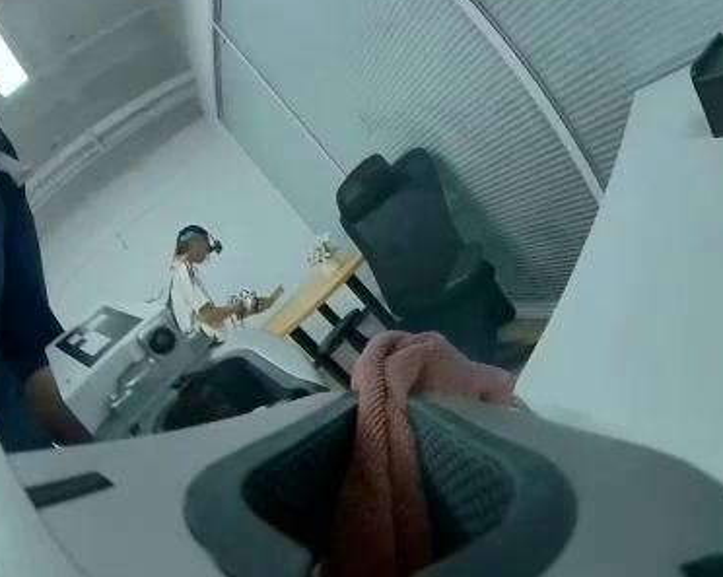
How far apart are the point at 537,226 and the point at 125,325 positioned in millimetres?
1122

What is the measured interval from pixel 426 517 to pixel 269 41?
67.98 inches

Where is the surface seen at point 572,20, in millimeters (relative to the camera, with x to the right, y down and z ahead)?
(469, -585, 398)

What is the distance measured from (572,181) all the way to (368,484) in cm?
95.7

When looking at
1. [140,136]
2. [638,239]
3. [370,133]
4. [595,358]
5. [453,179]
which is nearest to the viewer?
[595,358]

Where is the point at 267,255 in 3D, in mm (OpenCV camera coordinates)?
(-827, -278, 2515)

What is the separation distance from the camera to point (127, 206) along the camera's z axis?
229.3 cm

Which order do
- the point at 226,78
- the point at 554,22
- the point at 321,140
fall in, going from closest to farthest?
1. the point at 554,22
2. the point at 321,140
3. the point at 226,78

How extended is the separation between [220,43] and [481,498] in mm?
2286

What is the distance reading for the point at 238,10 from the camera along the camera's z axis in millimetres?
1083

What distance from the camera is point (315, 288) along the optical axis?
1.388 metres

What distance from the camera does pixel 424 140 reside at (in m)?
1.005

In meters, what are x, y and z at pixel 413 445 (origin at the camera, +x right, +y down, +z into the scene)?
(0.017, 0.056, 0.098)

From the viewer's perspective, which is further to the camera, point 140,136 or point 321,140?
point 140,136

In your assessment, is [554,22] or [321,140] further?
[321,140]

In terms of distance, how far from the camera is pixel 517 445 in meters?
0.065

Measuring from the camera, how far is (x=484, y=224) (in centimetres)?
111.3

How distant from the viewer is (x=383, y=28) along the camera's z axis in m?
0.734

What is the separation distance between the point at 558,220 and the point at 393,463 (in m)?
1.031

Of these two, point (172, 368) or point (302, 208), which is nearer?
point (172, 368)

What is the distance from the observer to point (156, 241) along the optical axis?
2.356m

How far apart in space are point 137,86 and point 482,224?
311.8 cm

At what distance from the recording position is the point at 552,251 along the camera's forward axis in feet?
3.166
